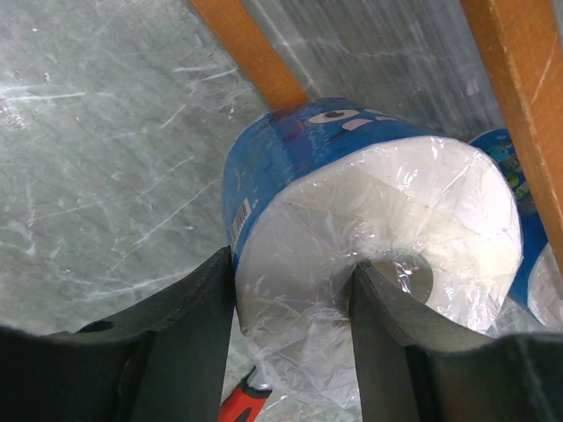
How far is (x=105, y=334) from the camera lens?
6.9 centimetres

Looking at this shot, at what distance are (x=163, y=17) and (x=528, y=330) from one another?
0.504m

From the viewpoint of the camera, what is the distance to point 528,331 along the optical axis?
1.455 feet

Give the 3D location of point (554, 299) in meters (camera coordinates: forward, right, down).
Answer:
(0.208, 0.160, 0.052)

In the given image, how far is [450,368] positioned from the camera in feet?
0.146

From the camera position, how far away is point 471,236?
128 mm

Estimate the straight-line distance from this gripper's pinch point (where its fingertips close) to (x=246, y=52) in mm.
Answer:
120

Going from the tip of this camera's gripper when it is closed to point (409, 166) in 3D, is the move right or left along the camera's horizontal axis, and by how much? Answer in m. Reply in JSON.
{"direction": "right", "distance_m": 0.034}

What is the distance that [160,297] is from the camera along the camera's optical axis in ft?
0.317

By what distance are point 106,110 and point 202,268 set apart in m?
0.144

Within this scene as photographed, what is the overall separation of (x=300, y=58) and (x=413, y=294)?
0.164 m

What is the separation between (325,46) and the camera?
234 mm

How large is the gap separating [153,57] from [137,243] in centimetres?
11.7

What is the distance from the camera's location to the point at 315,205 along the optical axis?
0.370 ft

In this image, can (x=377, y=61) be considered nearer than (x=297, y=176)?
No

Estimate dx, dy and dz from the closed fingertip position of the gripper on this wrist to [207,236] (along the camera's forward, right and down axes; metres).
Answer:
(0.120, -0.057, 0.000)

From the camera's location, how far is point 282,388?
5.21 inches

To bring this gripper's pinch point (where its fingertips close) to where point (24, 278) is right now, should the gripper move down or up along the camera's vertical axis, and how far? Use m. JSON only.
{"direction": "down", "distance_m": 0.023}

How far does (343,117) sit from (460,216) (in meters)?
0.058

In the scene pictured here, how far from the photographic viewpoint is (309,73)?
0.240 m

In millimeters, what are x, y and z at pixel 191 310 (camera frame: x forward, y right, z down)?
(88, -20, 23)

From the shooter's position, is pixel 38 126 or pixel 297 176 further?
pixel 38 126

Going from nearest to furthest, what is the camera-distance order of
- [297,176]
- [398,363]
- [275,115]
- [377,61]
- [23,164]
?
[398,363] < [297,176] < [275,115] < [23,164] < [377,61]

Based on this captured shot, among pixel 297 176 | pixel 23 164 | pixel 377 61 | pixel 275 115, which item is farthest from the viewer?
pixel 377 61

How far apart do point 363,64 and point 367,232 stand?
16.5cm

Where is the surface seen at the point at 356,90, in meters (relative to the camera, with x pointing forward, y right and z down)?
(0.252, 0.051, -0.081)

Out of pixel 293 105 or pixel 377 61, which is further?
pixel 377 61
